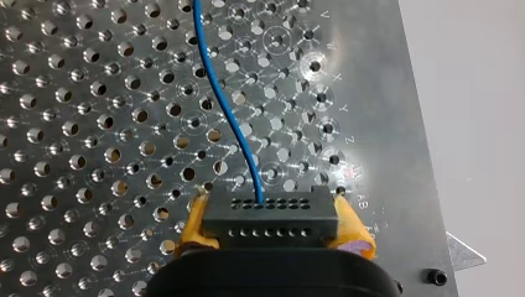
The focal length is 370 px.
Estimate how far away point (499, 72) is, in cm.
25.2
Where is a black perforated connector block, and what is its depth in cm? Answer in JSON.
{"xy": [290, 222], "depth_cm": 10.2}
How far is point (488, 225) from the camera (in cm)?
25.7
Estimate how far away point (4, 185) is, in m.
0.214
